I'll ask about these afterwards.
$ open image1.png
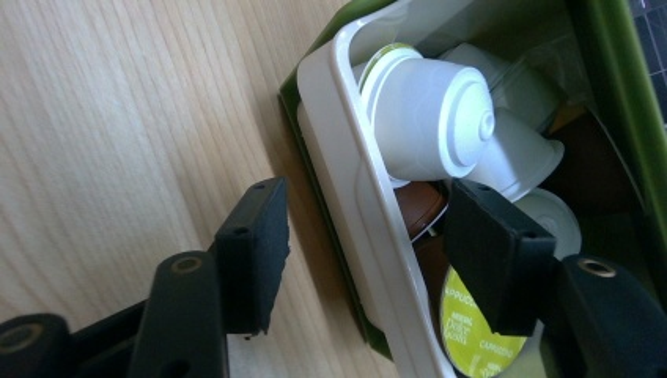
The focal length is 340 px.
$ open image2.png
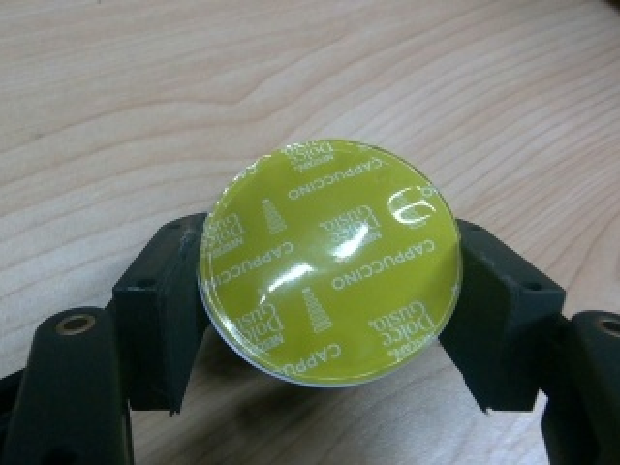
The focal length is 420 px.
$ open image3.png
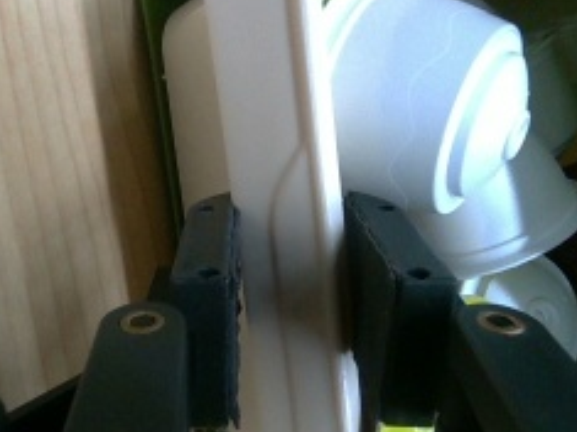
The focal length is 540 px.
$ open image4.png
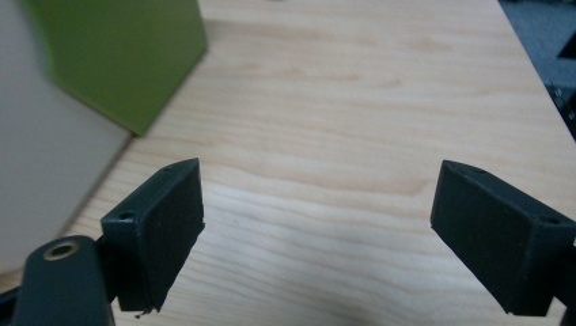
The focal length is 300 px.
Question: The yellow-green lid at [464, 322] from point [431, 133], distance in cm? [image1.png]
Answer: Approximately 6.2 centimetres.

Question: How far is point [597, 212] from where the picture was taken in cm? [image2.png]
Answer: About 15.6 centimetres from the camera.

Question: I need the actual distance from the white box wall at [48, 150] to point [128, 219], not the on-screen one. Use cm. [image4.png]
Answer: It comes to 11.9 centimetres.

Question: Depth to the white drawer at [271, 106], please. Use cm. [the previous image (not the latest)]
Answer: It's roughly 7.9 centimetres from the lens.

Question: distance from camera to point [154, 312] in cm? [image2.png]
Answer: That's 6.6 centimetres.

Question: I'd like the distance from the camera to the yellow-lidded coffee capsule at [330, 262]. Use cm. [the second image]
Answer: It's about 7.5 centimetres away.

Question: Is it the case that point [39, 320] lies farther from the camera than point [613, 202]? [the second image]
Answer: No.

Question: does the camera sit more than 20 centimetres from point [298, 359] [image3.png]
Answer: No.

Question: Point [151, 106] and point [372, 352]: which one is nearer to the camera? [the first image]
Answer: Point [151, 106] sits closer.

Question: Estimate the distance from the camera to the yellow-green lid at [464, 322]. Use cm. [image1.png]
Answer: 11.0 centimetres or so.

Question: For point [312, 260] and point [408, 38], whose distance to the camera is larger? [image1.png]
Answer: The more distant is point [312, 260].

